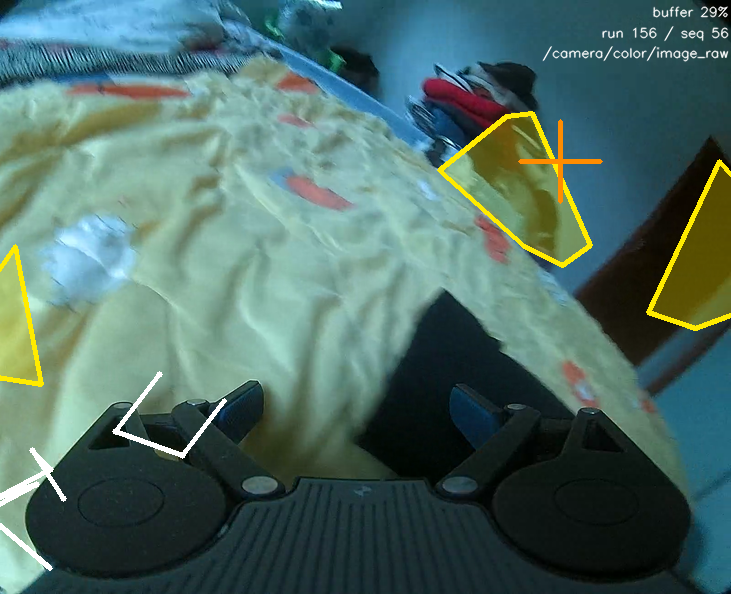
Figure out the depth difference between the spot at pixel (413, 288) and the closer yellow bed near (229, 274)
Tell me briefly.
About 11.1 centimeters further away.

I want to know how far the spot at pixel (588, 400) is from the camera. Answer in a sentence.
It's about 39.4 centimeters away.

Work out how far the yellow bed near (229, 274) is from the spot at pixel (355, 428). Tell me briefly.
Straight line: 11.9 centimeters.

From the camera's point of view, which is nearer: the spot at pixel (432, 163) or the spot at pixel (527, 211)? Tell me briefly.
Closer: the spot at pixel (432, 163)

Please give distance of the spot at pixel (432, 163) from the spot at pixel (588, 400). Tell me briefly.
Roughly 69.4 centimeters.

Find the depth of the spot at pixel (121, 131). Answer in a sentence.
It's roughly 21.1 centimeters from the lens.

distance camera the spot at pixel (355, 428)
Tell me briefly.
18.2 centimeters, roughly.

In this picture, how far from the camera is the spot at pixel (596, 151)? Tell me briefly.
179.7 centimeters.

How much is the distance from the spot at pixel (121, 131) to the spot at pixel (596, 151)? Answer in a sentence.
My estimate is 260.1 centimeters.

